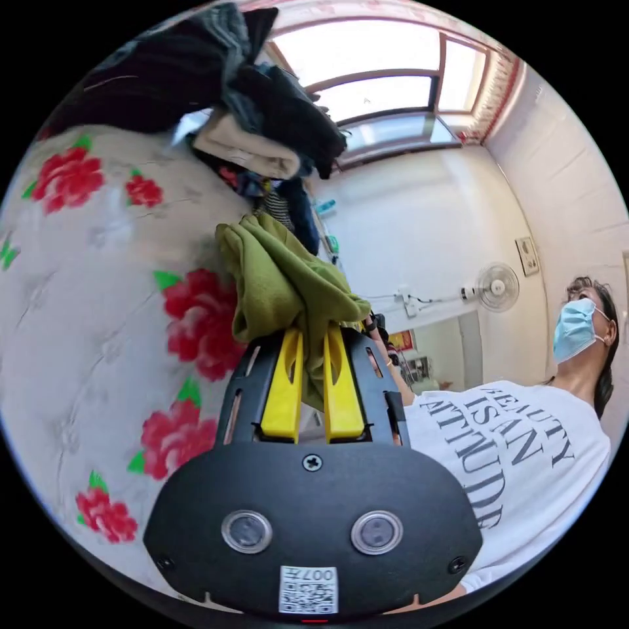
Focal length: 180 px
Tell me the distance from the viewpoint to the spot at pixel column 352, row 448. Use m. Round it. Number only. 0.05
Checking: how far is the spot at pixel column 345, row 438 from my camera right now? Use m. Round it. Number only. 0.06
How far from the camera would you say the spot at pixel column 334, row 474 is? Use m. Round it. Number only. 0.04
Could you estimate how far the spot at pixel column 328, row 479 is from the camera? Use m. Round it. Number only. 0.04
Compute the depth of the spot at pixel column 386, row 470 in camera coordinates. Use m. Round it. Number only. 0.04
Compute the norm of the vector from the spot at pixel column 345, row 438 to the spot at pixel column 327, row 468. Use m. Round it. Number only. 0.02
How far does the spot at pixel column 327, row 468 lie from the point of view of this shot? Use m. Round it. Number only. 0.04
